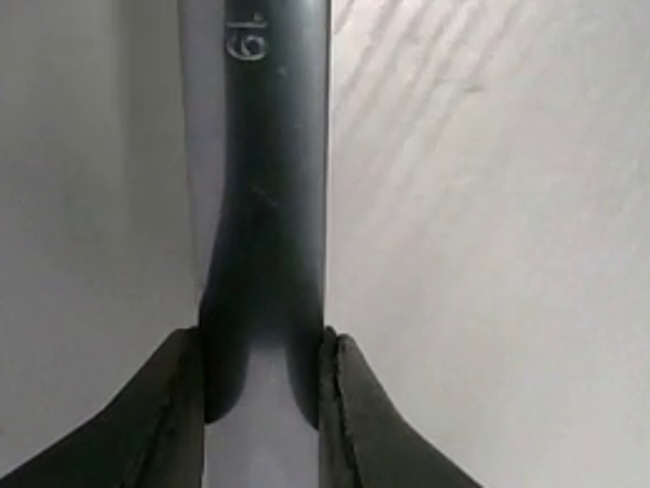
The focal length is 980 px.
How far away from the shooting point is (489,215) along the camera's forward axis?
6.51 inches

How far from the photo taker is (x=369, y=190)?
6.32 inches

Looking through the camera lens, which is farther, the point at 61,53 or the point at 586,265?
the point at 586,265

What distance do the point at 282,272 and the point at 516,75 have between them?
54mm

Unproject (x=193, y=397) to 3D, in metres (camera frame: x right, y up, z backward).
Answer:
(-0.015, -0.018, -0.114)

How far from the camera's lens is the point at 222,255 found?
13.0 centimetres

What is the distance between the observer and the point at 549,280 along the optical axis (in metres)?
0.172

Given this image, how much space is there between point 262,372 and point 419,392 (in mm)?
47

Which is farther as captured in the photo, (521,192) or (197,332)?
(521,192)

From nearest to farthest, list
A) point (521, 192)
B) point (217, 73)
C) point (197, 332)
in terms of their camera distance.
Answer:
point (217, 73)
point (197, 332)
point (521, 192)

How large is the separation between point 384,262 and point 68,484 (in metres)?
0.087

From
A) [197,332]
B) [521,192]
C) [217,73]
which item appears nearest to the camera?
[217,73]

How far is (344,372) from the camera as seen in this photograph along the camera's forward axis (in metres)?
0.125

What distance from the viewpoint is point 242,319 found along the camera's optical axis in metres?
0.134

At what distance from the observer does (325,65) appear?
4.85 inches

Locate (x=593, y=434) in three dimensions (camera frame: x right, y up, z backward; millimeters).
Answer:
(51, -36, -186)

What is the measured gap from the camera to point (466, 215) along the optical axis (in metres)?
0.165

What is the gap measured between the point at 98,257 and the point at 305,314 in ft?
0.136

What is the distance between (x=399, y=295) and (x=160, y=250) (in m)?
0.042

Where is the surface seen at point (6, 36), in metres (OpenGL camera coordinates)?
(-0.047, 0.031, -0.143)

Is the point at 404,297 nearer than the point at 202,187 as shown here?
No

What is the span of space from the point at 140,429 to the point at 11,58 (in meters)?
0.069

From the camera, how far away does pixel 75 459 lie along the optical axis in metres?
0.093
